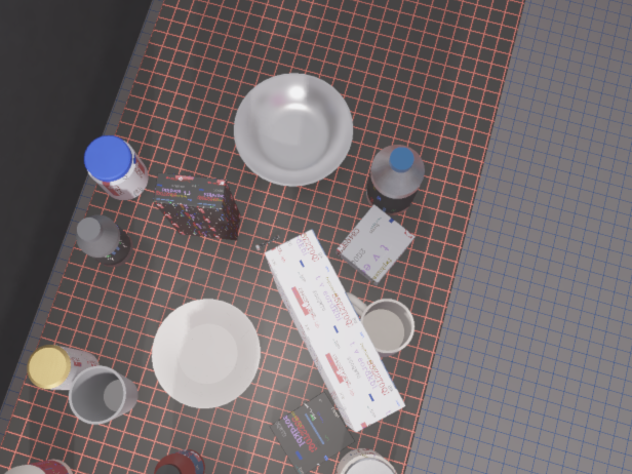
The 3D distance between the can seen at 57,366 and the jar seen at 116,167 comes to 0.267 m.
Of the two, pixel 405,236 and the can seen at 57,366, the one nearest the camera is the can seen at 57,366.
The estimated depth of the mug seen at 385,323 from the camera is 1.051 m.
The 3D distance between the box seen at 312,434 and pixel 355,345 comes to 0.280 m.
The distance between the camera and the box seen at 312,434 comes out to 0.995 m.
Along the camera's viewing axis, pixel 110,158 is 1.000 m out.
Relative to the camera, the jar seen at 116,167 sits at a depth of 0.997 m.
